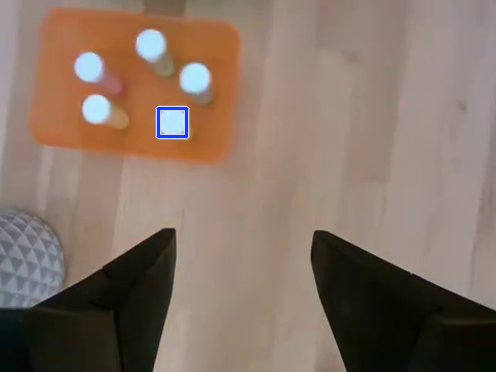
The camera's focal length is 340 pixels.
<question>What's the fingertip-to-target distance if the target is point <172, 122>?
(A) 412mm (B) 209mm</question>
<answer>(B) 209mm</answer>
